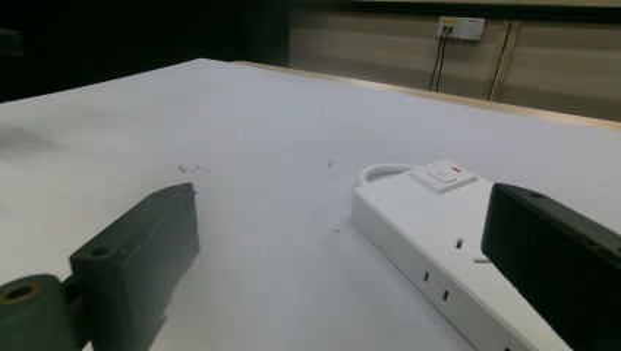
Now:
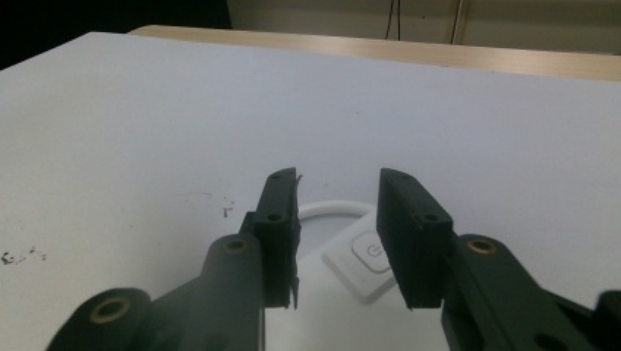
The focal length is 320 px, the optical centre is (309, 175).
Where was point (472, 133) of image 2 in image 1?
[504, 146]
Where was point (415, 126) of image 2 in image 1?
[462, 138]
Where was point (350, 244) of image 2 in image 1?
[427, 170]
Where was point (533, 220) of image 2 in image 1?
[545, 191]
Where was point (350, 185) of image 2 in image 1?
[416, 161]
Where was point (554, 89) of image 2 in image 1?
[568, 130]
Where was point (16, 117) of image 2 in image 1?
[161, 101]
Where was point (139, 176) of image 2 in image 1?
[263, 140]
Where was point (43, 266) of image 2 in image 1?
[208, 175]
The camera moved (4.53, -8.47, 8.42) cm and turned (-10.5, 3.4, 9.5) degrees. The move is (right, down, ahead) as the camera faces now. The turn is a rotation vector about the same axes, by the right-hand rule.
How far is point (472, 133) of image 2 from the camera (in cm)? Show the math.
Same point in image 1: (504, 146)
Lens distortion: small
Without the rotation = (504, 146) rotated by (10.5, -3.4, -9.5) degrees = (474, 56)
Disparity in y = 56 − 133 = -77 px
Pixels from centre = 56 − 175 = -119 px
Depth = (focal length × move down − pixels from centre × move ahead) ÷ disparity = (320 × (-8.47) − (-119) × 8.42) ÷ (-77) = (-2710.4 − (-1001.98)) ÷ (-77) = -1708.42 ÷ (-77) = 22.2 cm
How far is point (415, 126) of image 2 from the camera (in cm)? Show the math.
Same point in image 1: (462, 138)
Lens distortion: small
Without the rotation = (462, 138) rotated by (10.5, -3.4, -9.5) degrees = (433, 54)
Disparity in y = 54 − 126 = -72 px
Pixels from centre = 54 − 175 = -121 px
Depth = (focal length × move down − pixels from centre × move ahead) ÷ disparity = (320 × (-8.47) − (-121) × 8.42) ÷ (-72) = (-2710.4 − (-1018.82)) ÷ (-72) = -1691.58 ÷ (-72) = 23.5 cm
